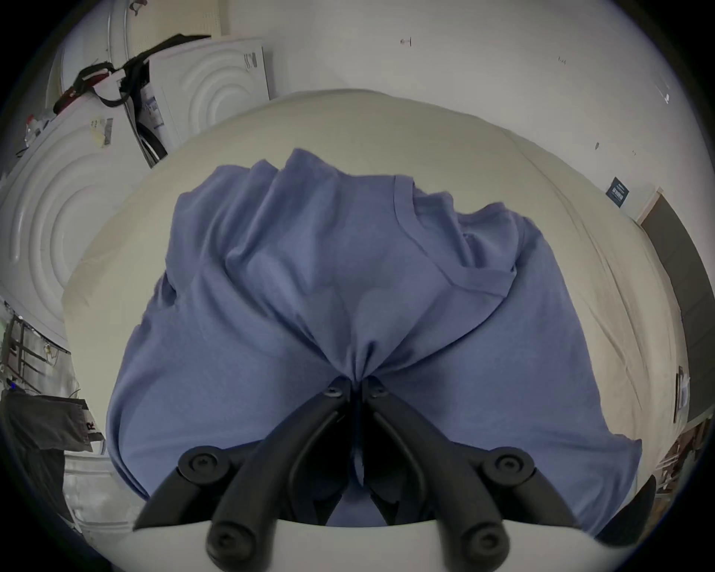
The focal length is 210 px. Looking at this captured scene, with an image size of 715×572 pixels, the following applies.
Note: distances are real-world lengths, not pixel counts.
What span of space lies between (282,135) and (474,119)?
2.606 ft

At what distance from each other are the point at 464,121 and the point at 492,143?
5.98 inches

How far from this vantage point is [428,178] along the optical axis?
461 mm

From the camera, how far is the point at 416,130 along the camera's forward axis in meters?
0.735

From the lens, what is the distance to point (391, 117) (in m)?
0.723

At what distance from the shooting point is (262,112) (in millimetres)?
651

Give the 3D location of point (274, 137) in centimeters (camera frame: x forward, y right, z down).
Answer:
(66.5, -33.1, -59.5)

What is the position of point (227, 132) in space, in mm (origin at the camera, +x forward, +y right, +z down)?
(541, -476, -565)

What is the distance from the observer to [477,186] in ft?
1.492

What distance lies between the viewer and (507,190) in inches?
18.58

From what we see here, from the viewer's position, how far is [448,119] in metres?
0.653

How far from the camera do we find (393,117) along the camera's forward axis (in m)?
0.721

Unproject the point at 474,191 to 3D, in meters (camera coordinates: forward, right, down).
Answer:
(0.420, 0.275, -0.226)

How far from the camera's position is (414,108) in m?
0.670

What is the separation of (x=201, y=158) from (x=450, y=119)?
0.962 metres
